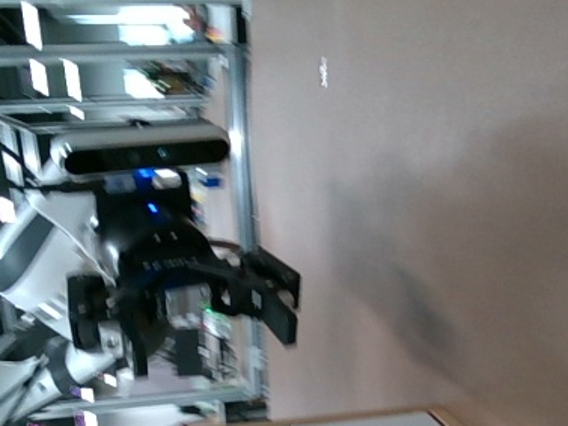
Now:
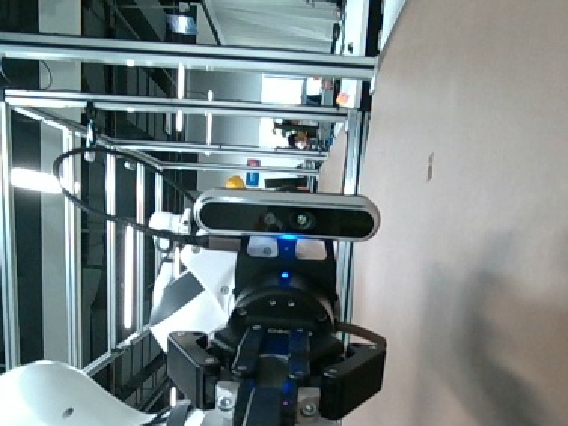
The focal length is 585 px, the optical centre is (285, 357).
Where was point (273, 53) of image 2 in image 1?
out of view
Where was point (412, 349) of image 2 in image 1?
[327, 261]
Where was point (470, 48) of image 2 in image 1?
out of view
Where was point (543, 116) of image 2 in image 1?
out of view
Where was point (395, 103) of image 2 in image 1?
[272, 20]
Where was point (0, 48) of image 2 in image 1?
out of view
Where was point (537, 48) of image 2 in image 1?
out of view
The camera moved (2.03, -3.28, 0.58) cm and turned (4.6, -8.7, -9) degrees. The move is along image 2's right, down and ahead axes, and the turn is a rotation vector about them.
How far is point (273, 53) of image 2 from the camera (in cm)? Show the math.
Same point in image 1: out of view, so can't triangulate
Depth ≈ 134.1 cm
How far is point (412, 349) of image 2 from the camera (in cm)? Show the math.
Same point in image 1: (327, 261)
Lens distortion: small
With the camera's turn undone = (327, 261) rotated by (-4.6, 8.7, 9) degrees = (428, 322)
Parallax in y = 322 − 349 = -27 px
Pixels from centre = 322 − 357 = -35 px
Depth = (focal length × move down − pixels from centre × move ahead) / parallax = (585 × (-3.28) − (-35) × 0.58) / (-27) = (-1918.8 − (-20.3)) / (-27) = -1898.5 / (-27) = 70.3 cm
